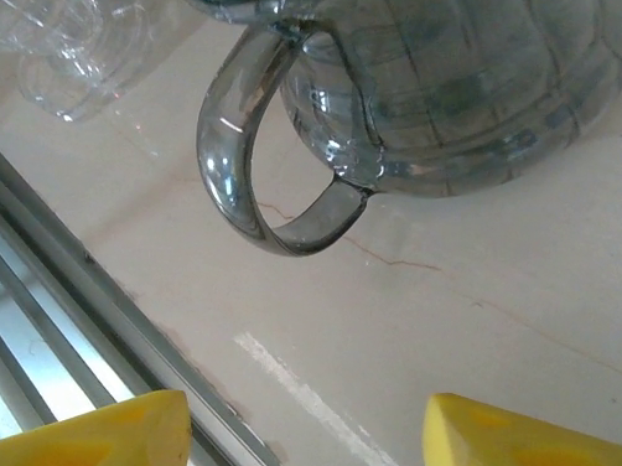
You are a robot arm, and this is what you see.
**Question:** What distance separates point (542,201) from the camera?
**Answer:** Around 15 centimetres

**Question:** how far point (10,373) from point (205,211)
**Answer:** Around 14 centimetres

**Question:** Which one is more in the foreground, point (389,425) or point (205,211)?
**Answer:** Point (389,425)

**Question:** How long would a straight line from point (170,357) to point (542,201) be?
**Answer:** Around 15 centimetres

